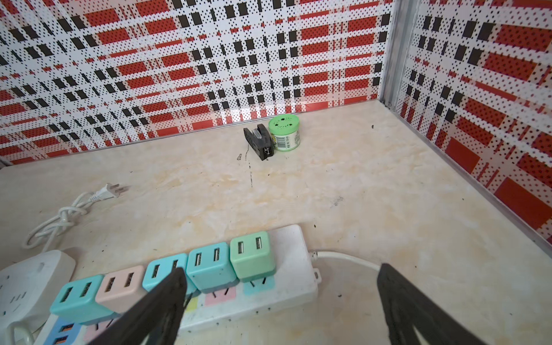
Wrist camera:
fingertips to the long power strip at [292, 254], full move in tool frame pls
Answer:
Right by 1.8 centimetres, down by 9.8 centimetres and forward by 9.8 centimetres.
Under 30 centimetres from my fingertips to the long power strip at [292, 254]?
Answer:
Yes.
